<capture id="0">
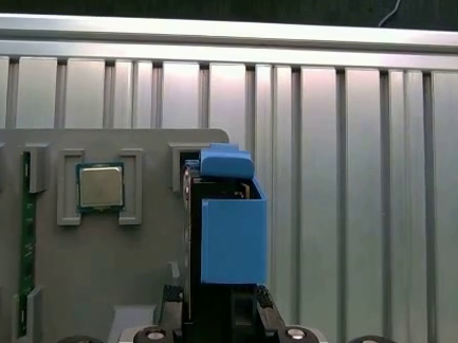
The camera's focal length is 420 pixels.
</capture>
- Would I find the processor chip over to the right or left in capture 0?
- left
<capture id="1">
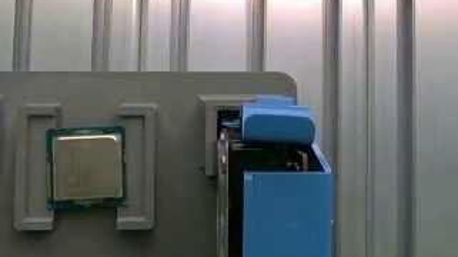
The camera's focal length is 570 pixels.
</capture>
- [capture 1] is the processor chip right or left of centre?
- left
